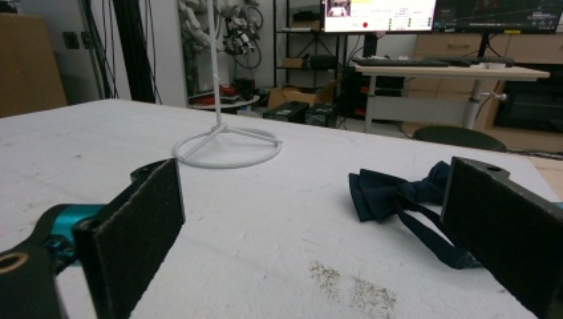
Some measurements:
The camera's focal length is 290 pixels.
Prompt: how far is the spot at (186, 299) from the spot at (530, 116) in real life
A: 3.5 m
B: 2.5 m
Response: B

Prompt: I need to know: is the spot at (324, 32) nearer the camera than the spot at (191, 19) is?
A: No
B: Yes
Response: B

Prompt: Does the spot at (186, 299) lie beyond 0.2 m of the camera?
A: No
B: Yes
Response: A

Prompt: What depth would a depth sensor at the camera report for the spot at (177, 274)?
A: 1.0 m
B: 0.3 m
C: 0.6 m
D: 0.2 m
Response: D

